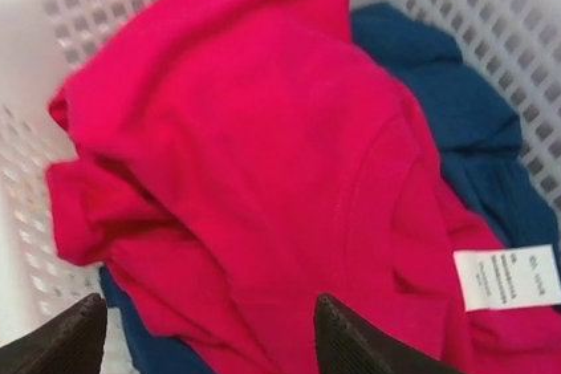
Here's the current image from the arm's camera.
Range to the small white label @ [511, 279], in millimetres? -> 207
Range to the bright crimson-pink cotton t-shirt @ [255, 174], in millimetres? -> 205
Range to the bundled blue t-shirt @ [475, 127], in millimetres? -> 236
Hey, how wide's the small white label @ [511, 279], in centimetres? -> 2.4
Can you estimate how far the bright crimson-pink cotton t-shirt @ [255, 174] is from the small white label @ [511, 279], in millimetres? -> 111
